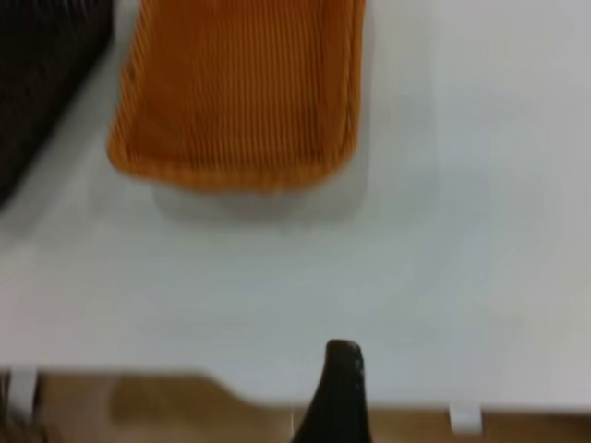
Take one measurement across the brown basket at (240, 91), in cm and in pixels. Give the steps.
Real span ≈ 18.9 cm
Edges: (122, 95), (359, 95)
Span in pixels = 359 − 122 = 237 px
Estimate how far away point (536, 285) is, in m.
0.439
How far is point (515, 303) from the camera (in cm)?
43.7
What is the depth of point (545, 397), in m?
0.414
